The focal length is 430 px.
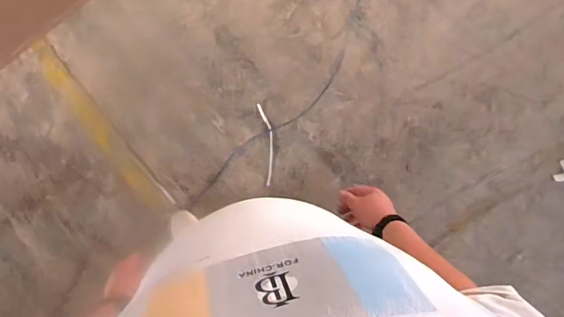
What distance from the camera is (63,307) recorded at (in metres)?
1.577

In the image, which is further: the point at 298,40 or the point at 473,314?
the point at 298,40

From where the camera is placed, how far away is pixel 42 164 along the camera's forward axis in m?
1.592

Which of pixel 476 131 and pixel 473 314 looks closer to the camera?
pixel 473 314

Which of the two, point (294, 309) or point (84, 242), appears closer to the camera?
point (294, 309)

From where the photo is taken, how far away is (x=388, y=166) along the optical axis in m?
1.636

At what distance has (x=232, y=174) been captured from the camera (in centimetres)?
158.6

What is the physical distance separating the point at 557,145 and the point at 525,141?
0.107 metres

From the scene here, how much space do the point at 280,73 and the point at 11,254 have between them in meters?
1.193

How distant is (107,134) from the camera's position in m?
1.620

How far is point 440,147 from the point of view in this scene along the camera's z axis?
5.341ft

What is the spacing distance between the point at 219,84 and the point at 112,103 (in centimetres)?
41.7

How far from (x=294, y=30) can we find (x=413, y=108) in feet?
1.816

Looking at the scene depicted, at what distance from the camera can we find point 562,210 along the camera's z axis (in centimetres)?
156.5

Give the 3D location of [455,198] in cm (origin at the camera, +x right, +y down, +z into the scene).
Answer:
(62.9, 14.6, 160.5)

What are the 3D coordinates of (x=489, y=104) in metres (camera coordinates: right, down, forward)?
(0.781, -0.202, 1.650)

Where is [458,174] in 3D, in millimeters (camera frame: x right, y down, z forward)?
(646, 59, 1615)

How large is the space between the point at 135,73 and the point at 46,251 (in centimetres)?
73.5

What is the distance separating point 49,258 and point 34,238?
0.089 m

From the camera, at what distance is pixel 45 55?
1.622 metres

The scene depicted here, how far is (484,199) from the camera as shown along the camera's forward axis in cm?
159.5
